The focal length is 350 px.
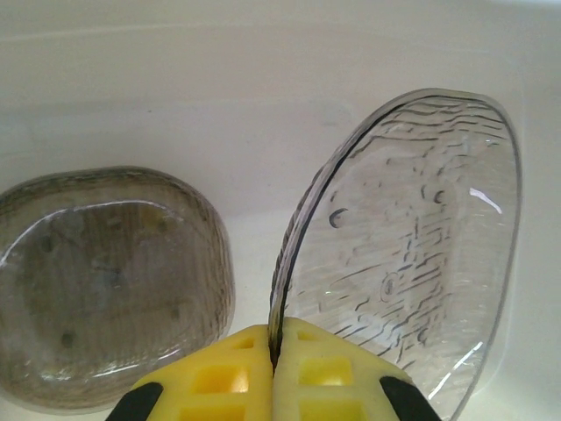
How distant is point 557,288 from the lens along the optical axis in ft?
1.546

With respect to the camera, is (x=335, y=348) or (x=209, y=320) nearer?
(x=335, y=348)

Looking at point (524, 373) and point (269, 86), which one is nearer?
point (269, 86)

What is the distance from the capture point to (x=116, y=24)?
210mm

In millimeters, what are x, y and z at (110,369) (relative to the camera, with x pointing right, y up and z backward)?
(-108, -103, -222)

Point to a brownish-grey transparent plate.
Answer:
(105, 280)

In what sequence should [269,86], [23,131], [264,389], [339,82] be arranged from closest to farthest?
[264,389], [23,131], [269,86], [339,82]

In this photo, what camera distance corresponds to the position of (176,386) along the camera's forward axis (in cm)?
6.1

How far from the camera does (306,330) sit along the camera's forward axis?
8.3 centimetres

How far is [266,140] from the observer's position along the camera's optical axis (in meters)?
0.259

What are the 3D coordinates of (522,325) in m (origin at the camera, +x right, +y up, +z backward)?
(0.323, -0.150, -0.447)

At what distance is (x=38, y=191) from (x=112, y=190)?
0.122 feet

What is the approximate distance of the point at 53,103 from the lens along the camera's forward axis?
0.665ft

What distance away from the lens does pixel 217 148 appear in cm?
24.6

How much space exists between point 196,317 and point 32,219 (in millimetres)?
117

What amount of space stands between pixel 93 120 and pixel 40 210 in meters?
0.063

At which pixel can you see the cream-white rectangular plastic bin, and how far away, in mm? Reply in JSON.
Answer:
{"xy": [263, 88], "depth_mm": 256}

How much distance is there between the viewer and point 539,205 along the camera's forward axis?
43.2 cm

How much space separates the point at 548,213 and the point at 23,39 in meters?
0.564
